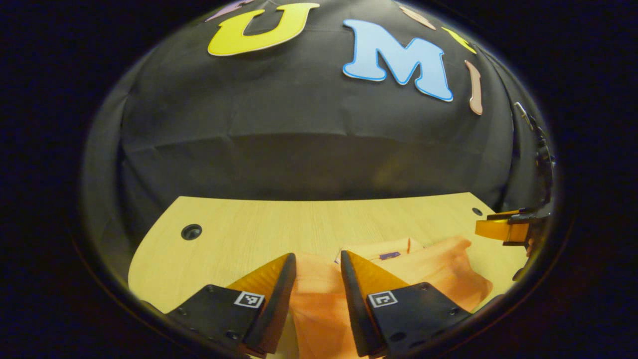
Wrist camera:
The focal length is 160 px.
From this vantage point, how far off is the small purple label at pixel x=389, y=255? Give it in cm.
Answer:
Around 23 centimeters
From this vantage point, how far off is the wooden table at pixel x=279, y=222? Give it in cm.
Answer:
Around 32 centimeters
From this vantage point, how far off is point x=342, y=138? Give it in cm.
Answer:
Around 40 centimeters
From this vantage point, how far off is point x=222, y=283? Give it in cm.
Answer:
Around 16 centimeters
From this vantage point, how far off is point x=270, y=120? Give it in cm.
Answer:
Around 36 centimeters
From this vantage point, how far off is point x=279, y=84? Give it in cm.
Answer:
Around 32 centimeters
